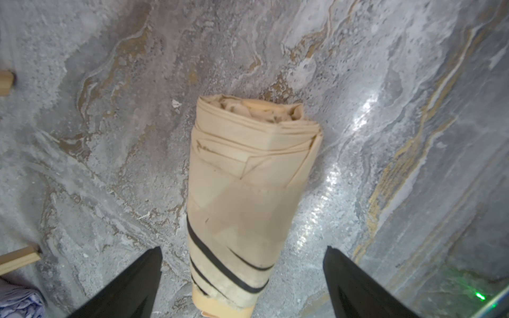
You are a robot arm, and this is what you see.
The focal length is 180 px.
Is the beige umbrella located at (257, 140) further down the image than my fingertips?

No

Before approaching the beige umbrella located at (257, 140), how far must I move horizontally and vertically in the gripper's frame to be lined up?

Right by 0.2 in / up by 2.4 in

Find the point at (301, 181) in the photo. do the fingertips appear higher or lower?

Lower

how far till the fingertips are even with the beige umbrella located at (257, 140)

0.3 in

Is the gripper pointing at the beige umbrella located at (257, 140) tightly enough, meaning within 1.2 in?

No

